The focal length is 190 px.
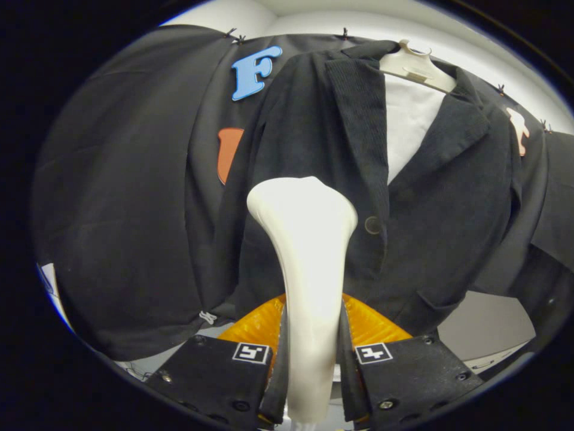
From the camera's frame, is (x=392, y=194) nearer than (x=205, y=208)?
Yes

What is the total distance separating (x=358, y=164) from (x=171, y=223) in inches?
31.79

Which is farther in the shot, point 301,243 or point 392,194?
point 392,194

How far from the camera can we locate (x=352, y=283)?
7.78 inches

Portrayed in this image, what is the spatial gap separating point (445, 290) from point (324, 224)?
0.659ft

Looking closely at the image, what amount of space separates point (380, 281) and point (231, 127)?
2.532 feet

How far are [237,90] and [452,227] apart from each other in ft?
2.883

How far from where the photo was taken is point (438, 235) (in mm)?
163

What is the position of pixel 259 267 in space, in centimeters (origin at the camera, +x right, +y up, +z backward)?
(-3.6, -7.4, -23.2)

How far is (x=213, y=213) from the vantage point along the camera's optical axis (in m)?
0.798

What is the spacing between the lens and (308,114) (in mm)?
181

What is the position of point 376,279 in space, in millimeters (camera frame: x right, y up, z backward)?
(99, -85, -191)

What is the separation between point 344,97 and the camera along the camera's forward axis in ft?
0.521

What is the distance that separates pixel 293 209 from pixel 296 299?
0.226 ft

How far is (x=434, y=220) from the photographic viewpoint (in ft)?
0.535

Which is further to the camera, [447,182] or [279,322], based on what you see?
[447,182]

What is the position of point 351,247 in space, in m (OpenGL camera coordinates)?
(0.068, -0.039, -0.195)

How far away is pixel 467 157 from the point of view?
13.2cm

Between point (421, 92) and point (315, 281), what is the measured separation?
0.258 m

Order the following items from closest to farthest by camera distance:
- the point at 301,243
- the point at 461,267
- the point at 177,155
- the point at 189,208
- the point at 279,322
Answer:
the point at 279,322
the point at 301,243
the point at 461,267
the point at 177,155
the point at 189,208

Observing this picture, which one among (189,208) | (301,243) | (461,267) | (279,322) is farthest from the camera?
(189,208)

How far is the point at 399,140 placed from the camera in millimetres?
164

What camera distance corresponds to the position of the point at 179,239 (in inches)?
30.79
